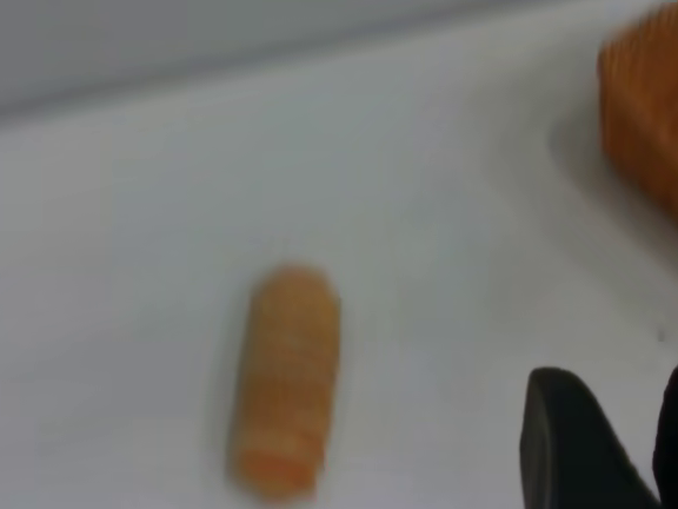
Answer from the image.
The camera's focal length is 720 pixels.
**Along its longest axis, how long is the long bread at (285, 377)?**
0.152 m

**What's the actual width across the long bread at (285, 377)?**
0.060 m

**How far back from the lens is the long bread at (285, 377)?**
0.434 m

